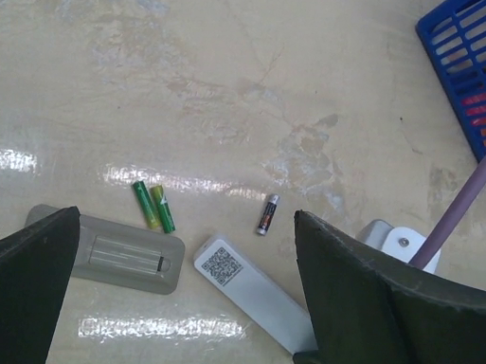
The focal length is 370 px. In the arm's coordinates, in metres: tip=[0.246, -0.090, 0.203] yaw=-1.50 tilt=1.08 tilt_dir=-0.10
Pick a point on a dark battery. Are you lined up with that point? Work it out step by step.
Dark battery: at (267, 214)
Going straight down, the gripper lands at: (128, 227)
Error right in the image ≈ 0.135 m
Error up in the image ≈ 0.014 m
Image right, in the arm's axes = (cos(yaw), sin(yaw)) = (cos(-1.50), sin(-1.50)) = (0.071, -0.997)
Image up, in the arm's axes = (-sin(yaw), cos(yaw)) = (0.997, 0.071)
Move = error right * image right + error up * image up = 0.135 * (0.071, -0.997) + 0.014 * (0.997, 0.071) = (0.024, -0.134) m
Target = tip + move = (0.246, -0.090) + (0.024, -0.134) = (0.270, -0.224) m
Distance to move = sqrt(0.024^2 + (-0.134)^2) = 0.136 m
Lined up (within 0.02 m)? 0.136 >= 0.02, so no
